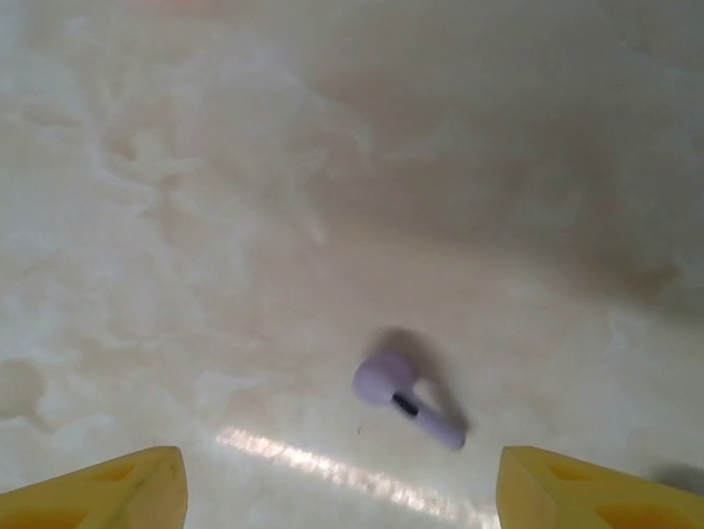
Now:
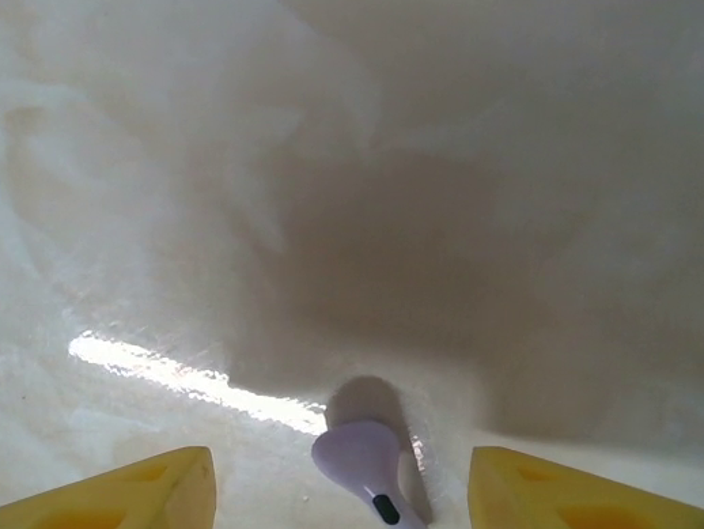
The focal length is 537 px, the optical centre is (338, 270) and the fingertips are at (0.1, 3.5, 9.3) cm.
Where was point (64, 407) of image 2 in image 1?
[194, 374]
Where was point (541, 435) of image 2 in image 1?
[532, 353]
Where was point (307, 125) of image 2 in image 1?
[332, 156]
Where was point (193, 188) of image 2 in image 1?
[267, 208]
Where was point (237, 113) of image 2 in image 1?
[289, 156]
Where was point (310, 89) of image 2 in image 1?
[331, 134]
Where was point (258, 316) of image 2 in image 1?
[313, 290]
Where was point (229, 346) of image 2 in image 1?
[296, 315]
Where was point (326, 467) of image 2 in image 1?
[362, 393]
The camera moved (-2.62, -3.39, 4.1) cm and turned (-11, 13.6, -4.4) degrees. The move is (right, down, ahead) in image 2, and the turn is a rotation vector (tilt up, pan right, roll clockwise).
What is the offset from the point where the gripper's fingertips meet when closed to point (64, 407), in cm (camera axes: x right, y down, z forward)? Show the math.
In image 1: (194, 374)
Lens distortion: small
Corrected for the turn = (194, 374) rotated by (11, -13.6, 4.4) degrees = (44, 257)
Shift in y = 257 - 407 = -150 px
Pixels from centre = 257 - 270 = -13 px
Depth = (focal length * move down - pixels from centre * move ahead) / shift = (537 * (-3.39) - (-13) * 4.1) / (-150) = (-1820.43 - (-53.3)) / (-150) = -1767.13 / (-150) = 11.8 cm
Right of the camera = (x - centre x) * depth / focal length = (64 - 338) * 11.8 / 537 = -6.0 cm
Down from the camera = (y - centre y) * depth / focal length = (407 - 270) * 11.8 / 537 = 3.0 cm
From the fingertips = (right, down, depth) - fingertips = (-6.0, 3.0, 11.8) - (0.1, 3.5, 9.3) = (-6.1, -0.5, 2.5) cm
Is that point where the fingertips would close? no
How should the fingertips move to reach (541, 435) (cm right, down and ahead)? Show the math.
In image 1: (532, 353)
Lens distortion: small
Corrected for the turn = (532, 353) rotated by (11, -13.6, 4.4) degrees = (393, 256)
Shift in y = 256 - 435 = -179 px
Pixels from centre = 256 - 270 = -14 px
Depth = (focal length * move down - pixels from centre * move ahead) / shift = (537 * (-3.39) - (-14) * 4.1) / (-179) = (-1820.43 - (-57.4)) / (-179) = -1763.03 / (-179) = 9.8 cm
Right of the camera = (x - centre x) * depth / focal length = (541 - 338) * 9.8 / 537 = 3.7 cm
Down from the camera = (y - centre y) * depth / focal length = (435 - 270) * 9.8 / 537 = 3.0 cm
From the fingertips = (right, down, depth) - fingertips = (3.7, 3.0, 9.8) - (0.1, 3.5, 9.3) = (3.6, -0.5, 0.5) cm
Is that point where the fingertips would close? maybe
